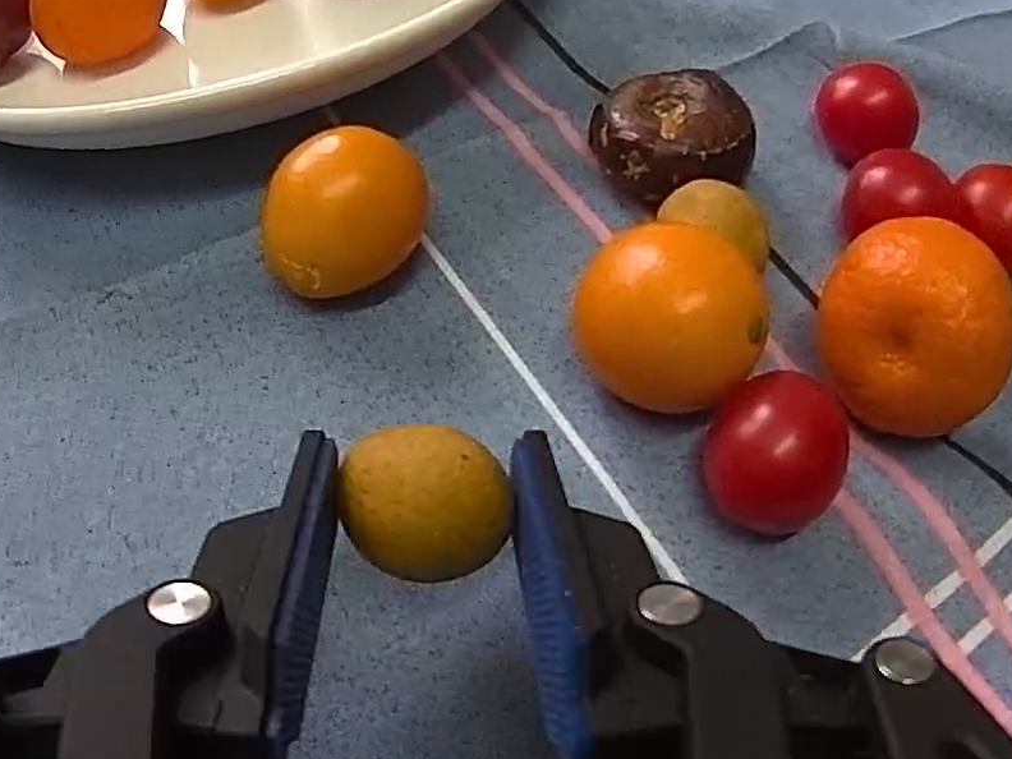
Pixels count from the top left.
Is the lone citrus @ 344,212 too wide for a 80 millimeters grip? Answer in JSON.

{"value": false}

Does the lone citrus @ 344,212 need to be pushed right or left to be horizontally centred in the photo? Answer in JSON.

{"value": "right"}

